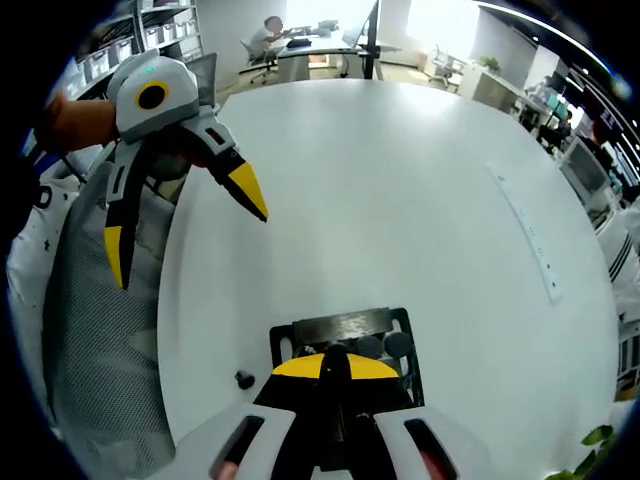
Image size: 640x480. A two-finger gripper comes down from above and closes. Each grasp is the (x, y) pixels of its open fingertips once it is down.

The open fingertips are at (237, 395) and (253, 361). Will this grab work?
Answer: Yes

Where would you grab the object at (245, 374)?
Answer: [[238, 360], [253, 397]]

